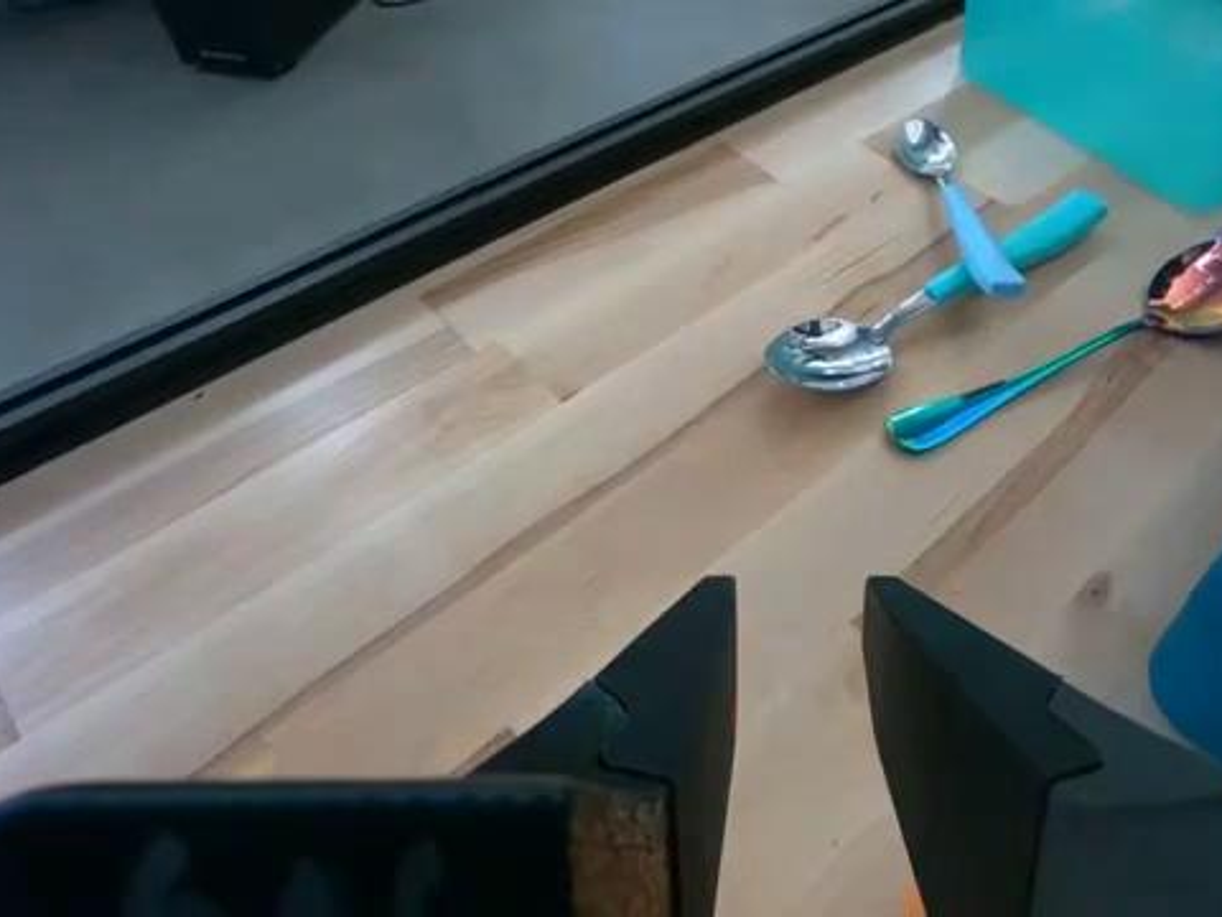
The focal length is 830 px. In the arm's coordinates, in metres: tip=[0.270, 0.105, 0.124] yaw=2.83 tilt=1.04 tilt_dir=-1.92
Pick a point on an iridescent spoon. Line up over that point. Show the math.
Iridescent spoon: pixel (1103, 345)
Where the gripper would land: (739, 866)
Gap right in the image ~ 0.148 m
Gap up in the image ~ 0.193 m
Image right, in the arm's axes = (cos(yaw), sin(yaw)) = (cos(2.83), sin(2.83)) = (-0.952, 0.307)
Image up, in the arm's axes = (-sin(yaw), cos(yaw)) = (-0.307, -0.952)
Move = gap right * image right + gap up * image up = 0.148 * (-0.952, 0.307) + 0.193 * (-0.307, -0.952) = (-0.200, -0.138) m
Goal = tip + move = (0.270, 0.105) + (-0.200, -0.138) = (0.070, -0.033) m
Distance to move = sqrt((-0.200)**2 + (-0.138)**2) = 0.243 m
Already lined up (within 0.02 m)? 0.243 >= 0.02, so no
